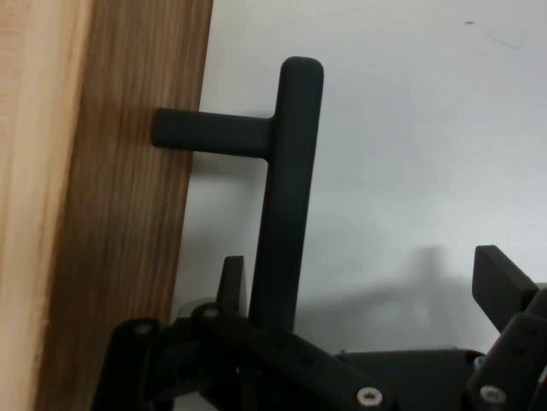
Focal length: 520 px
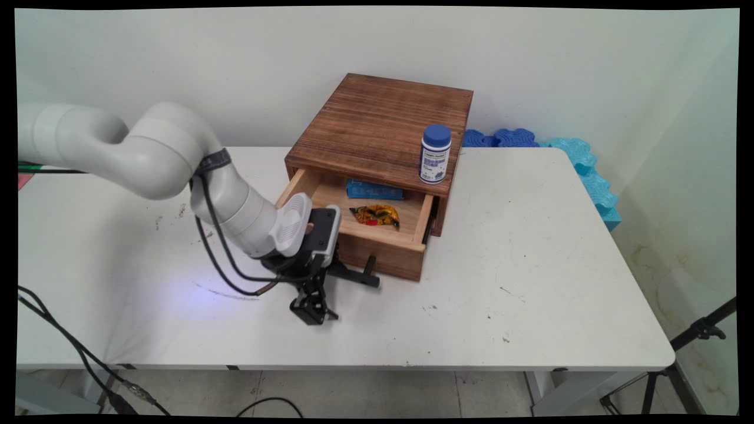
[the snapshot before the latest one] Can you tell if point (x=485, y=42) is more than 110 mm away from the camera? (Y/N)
Y
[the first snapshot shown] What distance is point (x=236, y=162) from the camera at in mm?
around 231 mm
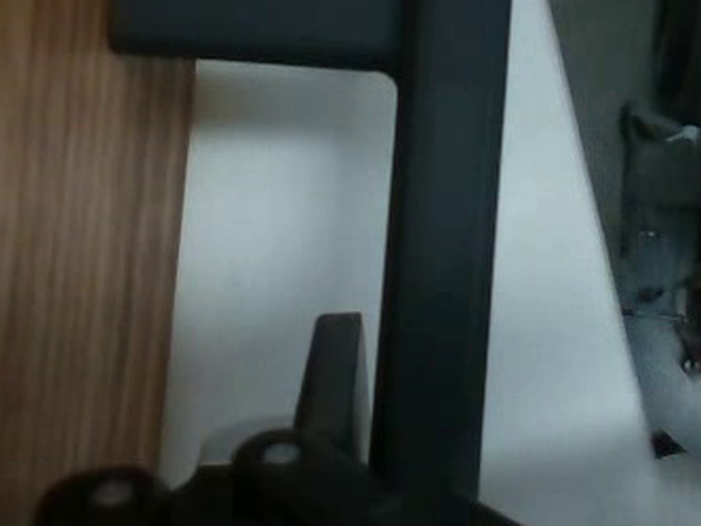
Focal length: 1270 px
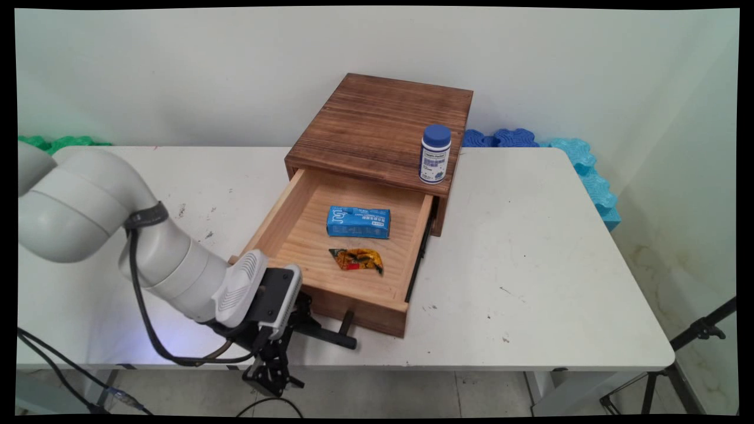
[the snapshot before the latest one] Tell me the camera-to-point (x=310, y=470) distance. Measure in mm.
around 133 mm
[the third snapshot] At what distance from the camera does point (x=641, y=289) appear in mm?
around 598 mm
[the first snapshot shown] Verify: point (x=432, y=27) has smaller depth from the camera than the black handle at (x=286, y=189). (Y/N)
N
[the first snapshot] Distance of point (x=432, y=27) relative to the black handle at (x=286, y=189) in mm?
around 113 mm
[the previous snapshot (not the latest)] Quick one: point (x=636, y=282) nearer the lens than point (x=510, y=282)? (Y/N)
N
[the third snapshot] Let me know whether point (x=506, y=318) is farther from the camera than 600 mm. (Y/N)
N
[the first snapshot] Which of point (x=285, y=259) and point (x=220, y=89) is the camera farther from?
point (x=220, y=89)
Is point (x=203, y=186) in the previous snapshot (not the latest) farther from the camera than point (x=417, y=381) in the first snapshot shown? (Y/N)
Y
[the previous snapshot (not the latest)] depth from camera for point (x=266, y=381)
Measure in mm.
around 234 mm
